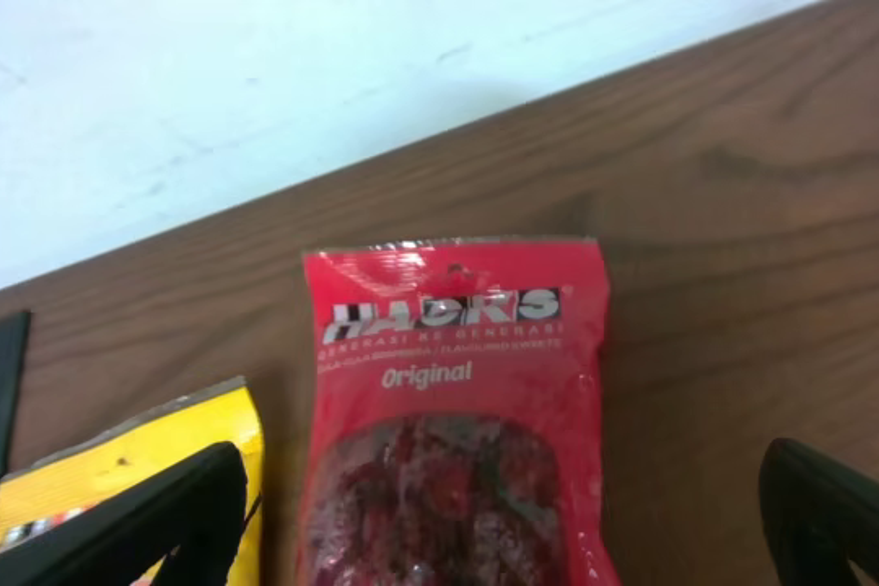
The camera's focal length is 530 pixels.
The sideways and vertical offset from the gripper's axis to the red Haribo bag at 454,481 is 0.011 m left and 0.040 m down.
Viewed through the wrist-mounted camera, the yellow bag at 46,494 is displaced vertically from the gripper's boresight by 0.074 m down.
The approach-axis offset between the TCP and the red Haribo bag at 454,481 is 0.042 m.
